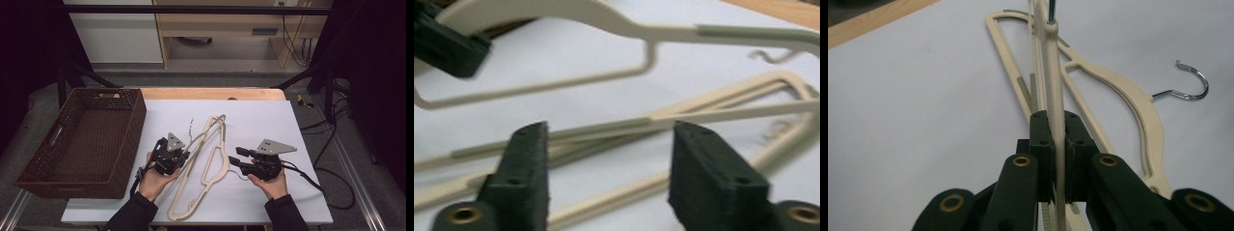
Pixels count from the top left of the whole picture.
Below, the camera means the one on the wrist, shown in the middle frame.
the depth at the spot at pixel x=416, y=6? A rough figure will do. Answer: 20 centimetres
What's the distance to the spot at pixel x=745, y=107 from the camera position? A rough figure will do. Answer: 30 centimetres
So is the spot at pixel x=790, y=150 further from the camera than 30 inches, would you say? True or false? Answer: false
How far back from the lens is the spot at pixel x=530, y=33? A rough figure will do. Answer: 43 centimetres
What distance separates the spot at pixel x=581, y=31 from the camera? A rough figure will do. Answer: 43 centimetres
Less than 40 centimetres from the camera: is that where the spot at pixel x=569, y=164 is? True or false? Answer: true
